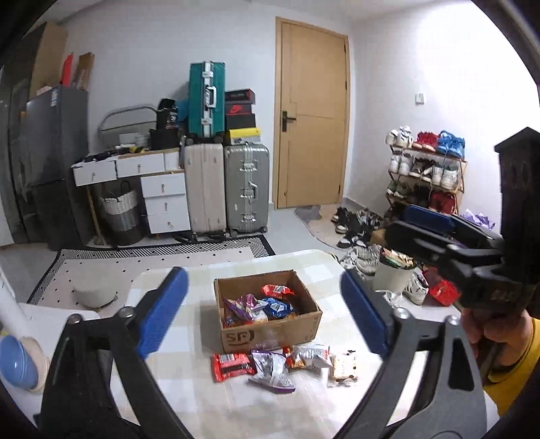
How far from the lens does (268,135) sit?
2.778m

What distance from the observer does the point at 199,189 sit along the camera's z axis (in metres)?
2.082

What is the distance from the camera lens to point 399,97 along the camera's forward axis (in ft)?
6.977

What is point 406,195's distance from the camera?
2.012m

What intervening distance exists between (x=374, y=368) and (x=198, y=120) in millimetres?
2378

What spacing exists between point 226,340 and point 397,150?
2.551 meters

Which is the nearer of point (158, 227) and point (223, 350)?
point (223, 350)

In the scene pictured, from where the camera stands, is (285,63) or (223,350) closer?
(223,350)

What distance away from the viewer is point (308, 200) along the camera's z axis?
3393mm

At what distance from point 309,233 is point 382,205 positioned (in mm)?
1352

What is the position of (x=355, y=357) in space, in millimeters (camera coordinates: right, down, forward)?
(263, 423, 461)

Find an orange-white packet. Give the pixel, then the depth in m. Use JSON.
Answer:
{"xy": [309, 355], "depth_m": 0.452}

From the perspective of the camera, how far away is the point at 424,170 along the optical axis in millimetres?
1687

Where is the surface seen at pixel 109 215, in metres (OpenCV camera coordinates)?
(-1.699, 0.014, 1.780)

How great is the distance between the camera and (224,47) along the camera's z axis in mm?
2067

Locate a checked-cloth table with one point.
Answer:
(189,392)

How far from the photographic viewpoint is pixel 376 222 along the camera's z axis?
2444 mm

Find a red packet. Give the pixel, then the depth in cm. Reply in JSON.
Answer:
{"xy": [233, 366], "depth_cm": 43.3}

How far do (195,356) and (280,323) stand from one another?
27.2 cm

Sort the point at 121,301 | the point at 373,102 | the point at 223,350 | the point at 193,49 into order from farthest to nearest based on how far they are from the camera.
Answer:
1. the point at 373,102
2. the point at 193,49
3. the point at 121,301
4. the point at 223,350

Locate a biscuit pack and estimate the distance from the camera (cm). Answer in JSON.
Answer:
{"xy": [344, 368], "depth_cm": 43.1}

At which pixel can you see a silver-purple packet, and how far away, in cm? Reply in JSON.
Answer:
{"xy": [272, 370], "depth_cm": 42.9}
